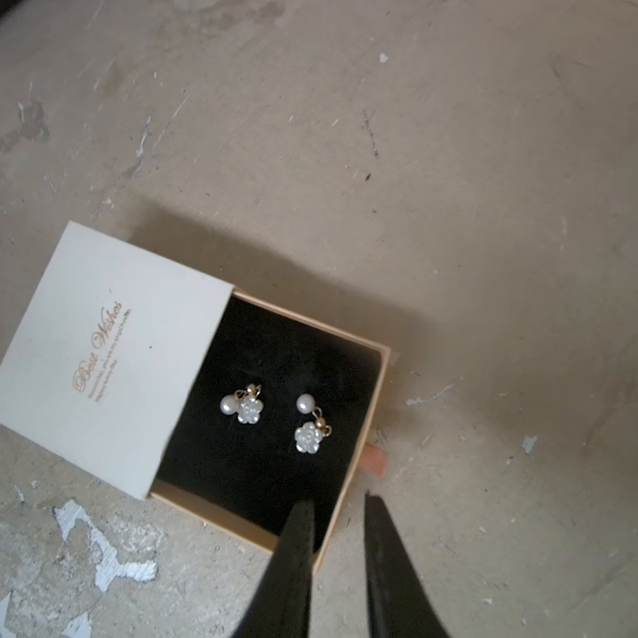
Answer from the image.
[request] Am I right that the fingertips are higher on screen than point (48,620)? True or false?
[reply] true
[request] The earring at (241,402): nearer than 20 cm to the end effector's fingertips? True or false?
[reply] true
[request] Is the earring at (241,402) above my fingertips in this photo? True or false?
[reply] true
